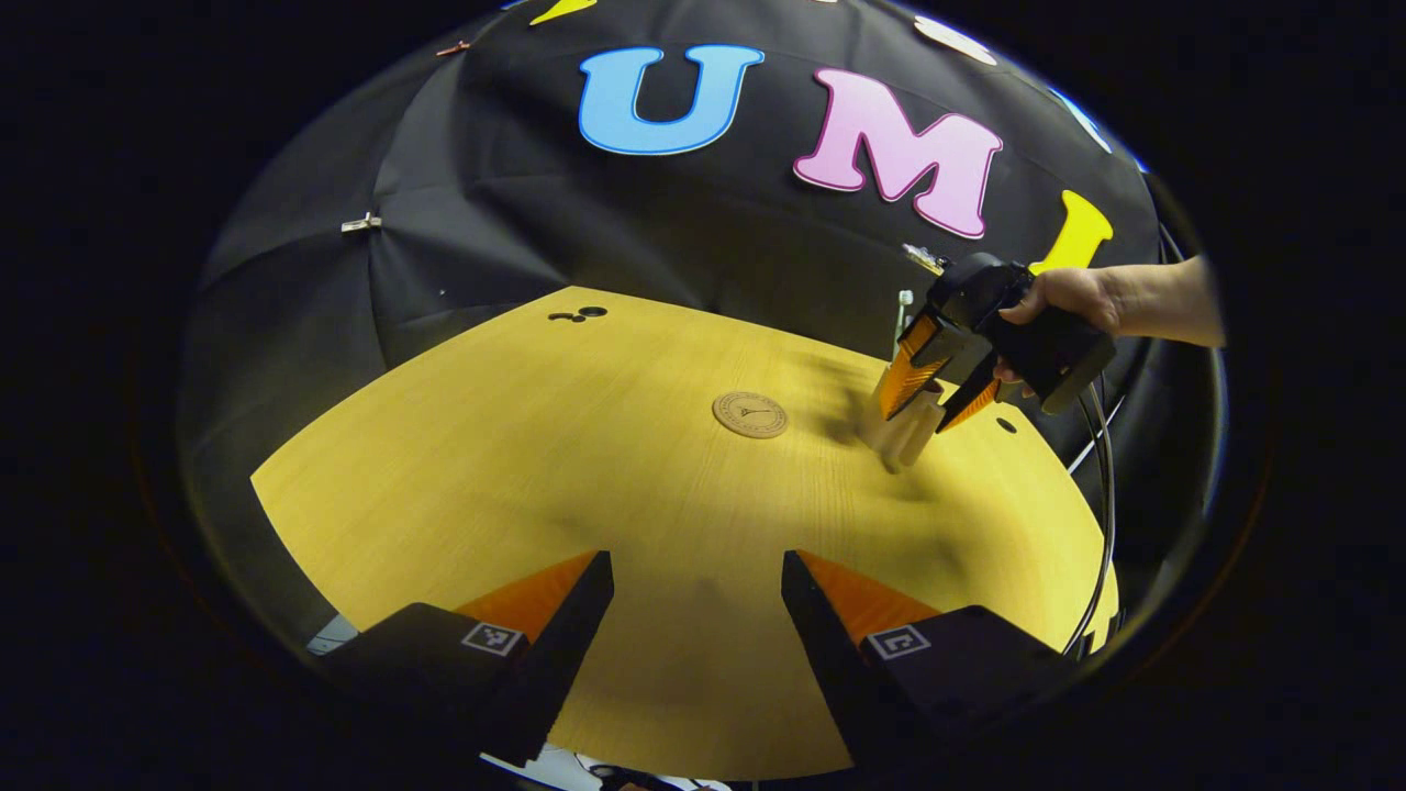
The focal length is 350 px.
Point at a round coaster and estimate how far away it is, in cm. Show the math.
Position in the image: (750, 415)
Endpoints: (712, 407), (788, 422)
Size in the image = sqrt((788 - 712)^2 + (422 - 407)^2) = 77 px
Real size ≈ 9.0 cm
Distance = focal length * real size / size in the image = 350 * 9.0 / 77 = 40.9 cm
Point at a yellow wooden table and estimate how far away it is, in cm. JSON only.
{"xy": [549, 460], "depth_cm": 28.2}
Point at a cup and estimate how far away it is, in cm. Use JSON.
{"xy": [916, 429], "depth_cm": 30.9}
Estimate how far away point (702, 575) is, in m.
0.215
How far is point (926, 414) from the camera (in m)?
0.296
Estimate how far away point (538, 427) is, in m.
0.315
